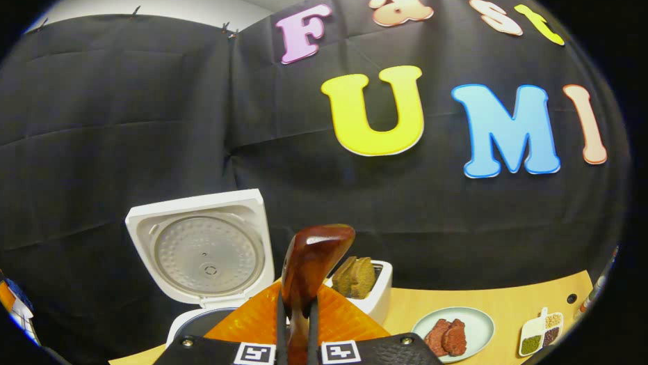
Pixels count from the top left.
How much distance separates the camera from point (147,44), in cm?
Approx. 61.9 centimeters
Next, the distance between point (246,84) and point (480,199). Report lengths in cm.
Approx. 102.7 centimeters
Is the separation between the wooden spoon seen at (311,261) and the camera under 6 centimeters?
No
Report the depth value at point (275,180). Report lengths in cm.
Approx. 82.1 centimeters
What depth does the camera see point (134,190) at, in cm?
Approx. 70.0 centimeters
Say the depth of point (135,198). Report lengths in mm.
Approx. 702 millimeters
